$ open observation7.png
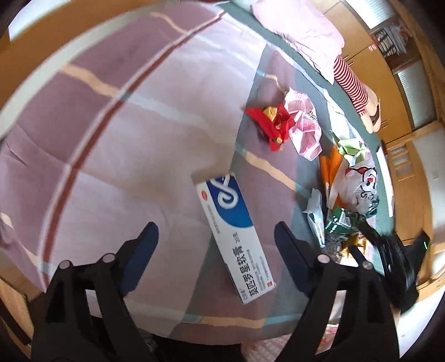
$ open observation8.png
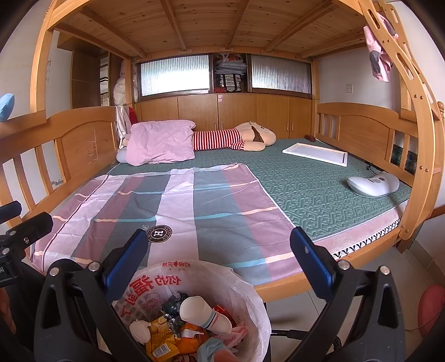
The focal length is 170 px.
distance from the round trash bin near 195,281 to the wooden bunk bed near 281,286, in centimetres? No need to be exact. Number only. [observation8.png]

20

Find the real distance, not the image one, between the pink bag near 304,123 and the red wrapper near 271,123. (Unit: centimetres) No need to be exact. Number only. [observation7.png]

7

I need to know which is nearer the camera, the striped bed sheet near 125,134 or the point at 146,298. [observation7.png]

point at 146,298

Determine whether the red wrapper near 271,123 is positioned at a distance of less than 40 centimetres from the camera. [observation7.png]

Yes

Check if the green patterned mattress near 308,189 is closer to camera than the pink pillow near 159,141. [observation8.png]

Yes

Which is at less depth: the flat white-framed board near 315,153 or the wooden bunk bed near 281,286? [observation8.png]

wooden bunk bed

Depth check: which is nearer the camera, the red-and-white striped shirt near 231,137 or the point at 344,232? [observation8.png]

point at 344,232

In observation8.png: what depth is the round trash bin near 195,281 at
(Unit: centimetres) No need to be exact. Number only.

30

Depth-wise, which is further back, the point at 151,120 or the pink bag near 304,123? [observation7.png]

pink bag near 304,123

